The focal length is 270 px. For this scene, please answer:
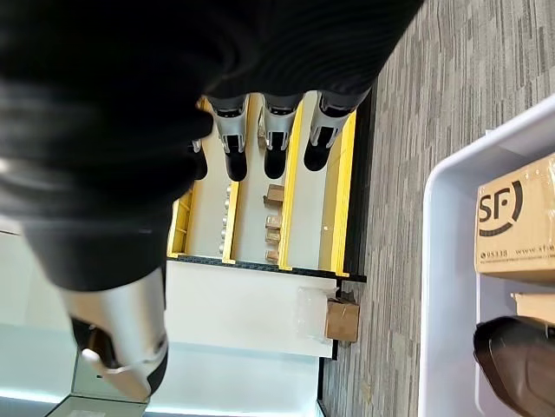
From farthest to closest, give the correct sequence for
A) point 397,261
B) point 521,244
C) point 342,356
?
point 342,356, point 397,261, point 521,244

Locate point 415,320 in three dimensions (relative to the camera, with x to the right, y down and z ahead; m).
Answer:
(0.548, 0.356, 0.993)

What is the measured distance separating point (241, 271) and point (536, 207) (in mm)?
1453

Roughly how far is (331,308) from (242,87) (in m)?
1.457

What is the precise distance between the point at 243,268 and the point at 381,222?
0.824 metres

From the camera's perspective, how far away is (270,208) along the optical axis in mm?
1601

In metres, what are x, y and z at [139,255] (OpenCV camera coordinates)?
(-0.035, 0.010, 0.077)

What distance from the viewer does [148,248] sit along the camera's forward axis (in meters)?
0.078

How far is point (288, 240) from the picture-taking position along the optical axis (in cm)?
145.8

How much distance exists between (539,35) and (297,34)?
0.978 metres

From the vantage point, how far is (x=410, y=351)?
1.008 metres

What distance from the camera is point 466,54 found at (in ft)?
2.908

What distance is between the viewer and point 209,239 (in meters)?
1.675

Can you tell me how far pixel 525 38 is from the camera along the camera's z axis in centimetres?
69.0

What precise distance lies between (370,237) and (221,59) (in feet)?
4.586

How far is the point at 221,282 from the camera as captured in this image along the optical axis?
1654 millimetres

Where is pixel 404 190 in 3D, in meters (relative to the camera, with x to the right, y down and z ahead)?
(0.575, -0.128, 1.126)

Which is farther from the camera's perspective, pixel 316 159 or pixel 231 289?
pixel 231 289

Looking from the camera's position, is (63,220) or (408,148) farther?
(408,148)

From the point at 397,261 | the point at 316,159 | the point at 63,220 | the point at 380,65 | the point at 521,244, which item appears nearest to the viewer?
the point at 63,220

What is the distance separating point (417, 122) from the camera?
109.0cm

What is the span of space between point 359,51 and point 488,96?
3.278 ft

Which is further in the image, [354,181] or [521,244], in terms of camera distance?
[354,181]
